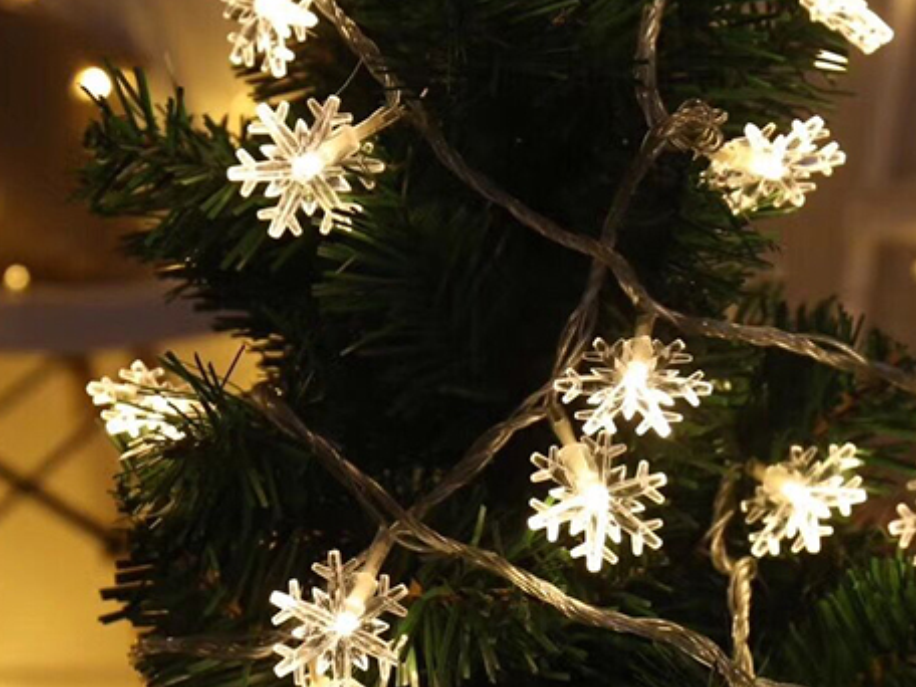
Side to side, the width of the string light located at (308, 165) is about 3.8 cm.
